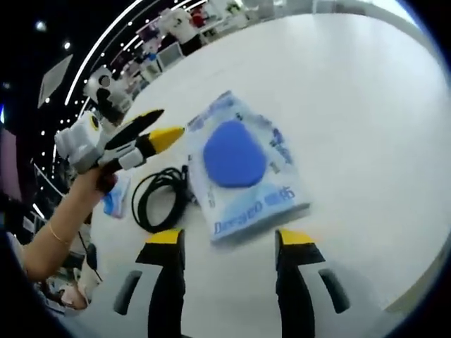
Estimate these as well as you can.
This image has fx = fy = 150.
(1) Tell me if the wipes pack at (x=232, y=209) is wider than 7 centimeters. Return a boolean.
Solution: True
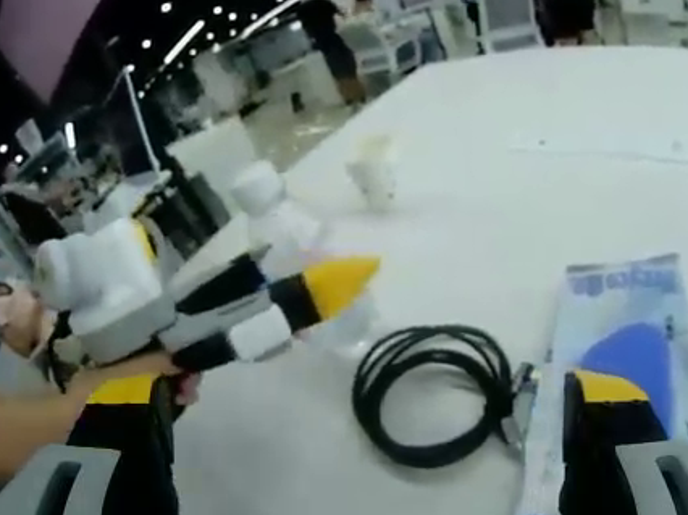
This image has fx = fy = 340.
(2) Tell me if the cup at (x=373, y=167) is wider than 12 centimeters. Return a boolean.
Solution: False
